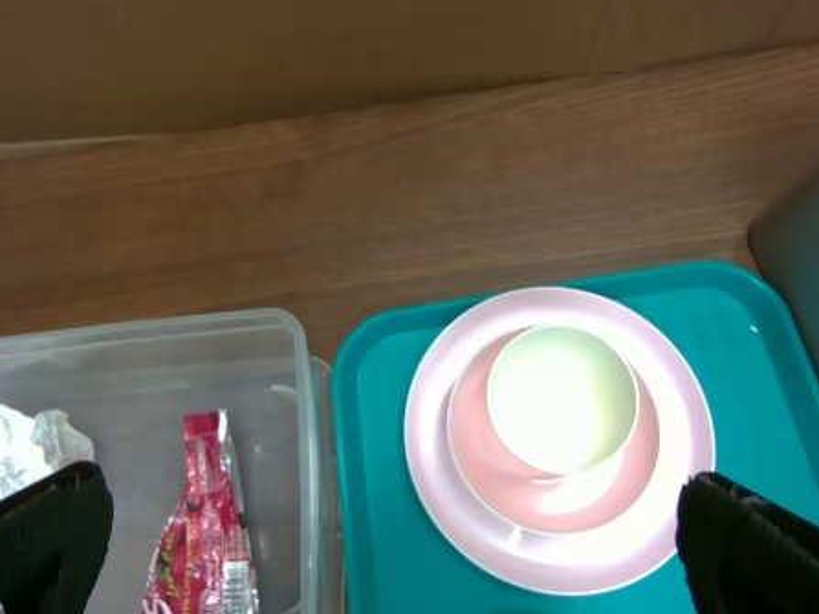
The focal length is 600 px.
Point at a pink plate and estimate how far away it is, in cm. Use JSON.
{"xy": [589, 561], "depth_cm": 34.1}
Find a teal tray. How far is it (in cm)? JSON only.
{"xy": [711, 305], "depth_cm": 40.1}
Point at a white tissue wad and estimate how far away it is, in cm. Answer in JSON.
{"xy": [19, 448], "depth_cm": 36.1}
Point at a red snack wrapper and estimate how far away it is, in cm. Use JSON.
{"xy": [202, 580], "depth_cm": 35.6}
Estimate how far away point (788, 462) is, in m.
0.360
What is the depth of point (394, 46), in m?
0.457
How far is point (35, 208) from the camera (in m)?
0.515
